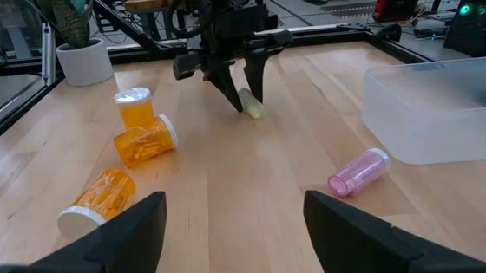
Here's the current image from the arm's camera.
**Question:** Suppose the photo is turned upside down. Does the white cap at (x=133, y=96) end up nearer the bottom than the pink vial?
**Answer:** yes

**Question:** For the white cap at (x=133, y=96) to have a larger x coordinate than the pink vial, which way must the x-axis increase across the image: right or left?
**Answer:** left

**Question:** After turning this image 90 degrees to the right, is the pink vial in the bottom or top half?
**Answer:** bottom

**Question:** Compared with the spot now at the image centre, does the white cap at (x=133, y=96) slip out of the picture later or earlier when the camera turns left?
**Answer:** later

